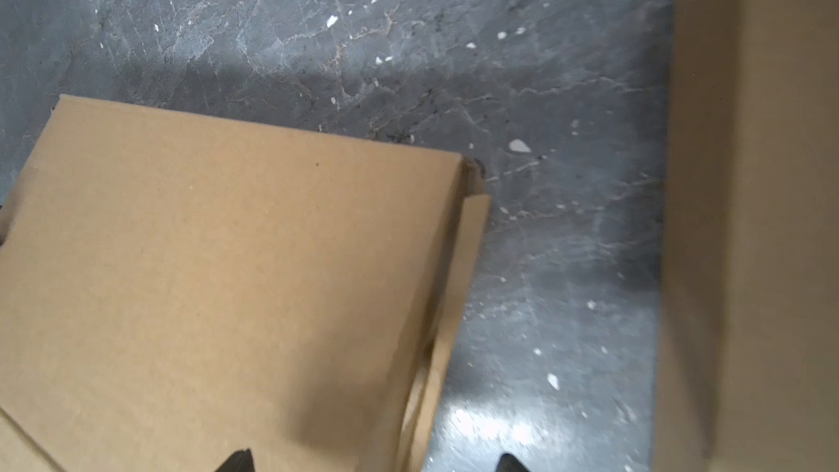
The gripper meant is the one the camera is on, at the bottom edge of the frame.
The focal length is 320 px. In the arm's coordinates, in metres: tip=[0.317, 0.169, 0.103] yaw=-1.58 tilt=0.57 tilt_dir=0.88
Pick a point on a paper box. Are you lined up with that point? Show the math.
Paper box: at (193, 294)
Going straight down, the gripper lands at: (444, 361)
Offset right in the picture ~ -0.091 m
Offset up in the picture ~ 0.040 m
Picture right, in the arm's axes = (cos(yaw), sin(yaw)) = (cos(-1.58), sin(-1.58)) = (-0.009, -1.000)
Picture up, in the arm's axes = (-sin(yaw), cos(yaw)) = (1.000, -0.009)
Move = offset right * picture right + offset up * picture up = -0.091 * (-0.009, -1.000) + 0.040 * (1.000, -0.009) = (0.041, 0.091) m
Target = tip + move = (0.317, 0.169) + (0.041, 0.091) = (0.358, 0.260) m
Distance to move = sqrt(0.041**2 + 0.091**2) = 0.100 m
Lined up (within 0.02 m)? 0.100 >= 0.02, so no
